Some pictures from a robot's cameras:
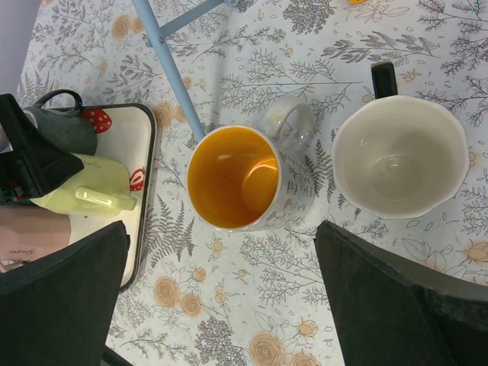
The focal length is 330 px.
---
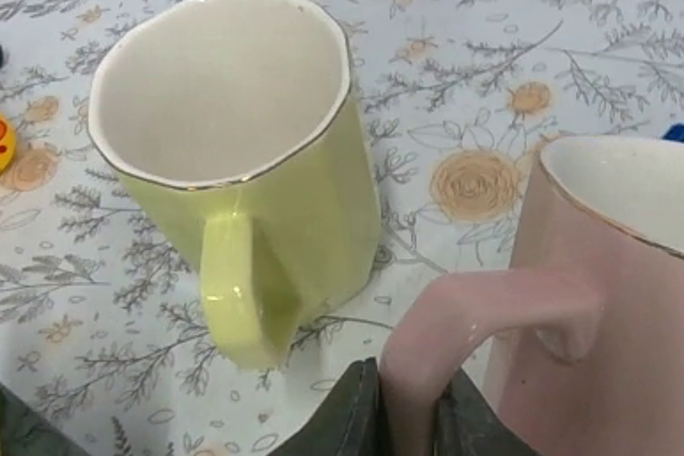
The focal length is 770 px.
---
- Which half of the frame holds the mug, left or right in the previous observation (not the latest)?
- Right
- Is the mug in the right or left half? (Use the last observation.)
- Left
